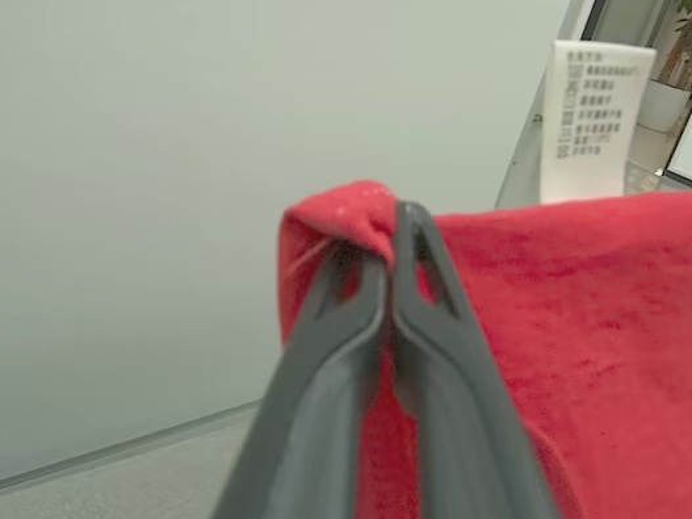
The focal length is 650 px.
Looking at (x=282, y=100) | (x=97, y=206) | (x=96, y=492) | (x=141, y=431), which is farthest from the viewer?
(x=141, y=431)

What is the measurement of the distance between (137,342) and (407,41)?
0.569m

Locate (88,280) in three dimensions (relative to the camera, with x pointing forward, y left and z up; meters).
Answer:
(0.785, 0.308, -0.023)

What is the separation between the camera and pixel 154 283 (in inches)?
33.40

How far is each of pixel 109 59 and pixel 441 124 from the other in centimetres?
57.8

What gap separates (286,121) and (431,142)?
1.025ft

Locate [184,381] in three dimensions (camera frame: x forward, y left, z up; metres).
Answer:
(0.976, 0.235, -0.177)

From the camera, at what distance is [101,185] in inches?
28.64

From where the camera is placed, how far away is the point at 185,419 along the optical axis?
3.361ft

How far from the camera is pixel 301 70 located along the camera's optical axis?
0.815m

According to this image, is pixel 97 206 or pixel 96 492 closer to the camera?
pixel 96 492

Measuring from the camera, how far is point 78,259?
0.761m

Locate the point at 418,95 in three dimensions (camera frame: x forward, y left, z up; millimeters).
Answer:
(982, -117, 261)

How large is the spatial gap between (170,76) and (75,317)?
0.318m

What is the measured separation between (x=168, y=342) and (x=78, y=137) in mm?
344

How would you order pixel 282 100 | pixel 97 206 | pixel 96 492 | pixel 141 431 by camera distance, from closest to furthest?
pixel 96 492 → pixel 97 206 → pixel 282 100 → pixel 141 431

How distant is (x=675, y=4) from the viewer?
11.912 feet

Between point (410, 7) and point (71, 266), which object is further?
point (410, 7)

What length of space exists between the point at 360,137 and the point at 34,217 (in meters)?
0.461

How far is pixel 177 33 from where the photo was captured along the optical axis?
26.90 inches

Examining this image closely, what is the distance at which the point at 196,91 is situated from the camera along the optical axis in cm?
73.6

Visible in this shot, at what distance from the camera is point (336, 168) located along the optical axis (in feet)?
3.093
